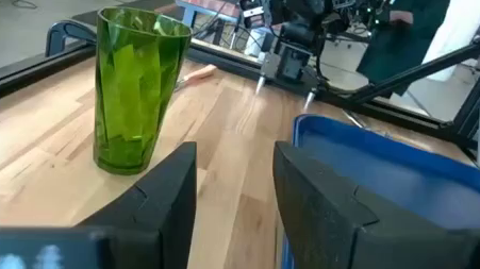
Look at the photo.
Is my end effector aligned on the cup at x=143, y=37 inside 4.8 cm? no
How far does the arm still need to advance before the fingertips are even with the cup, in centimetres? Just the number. 19.7
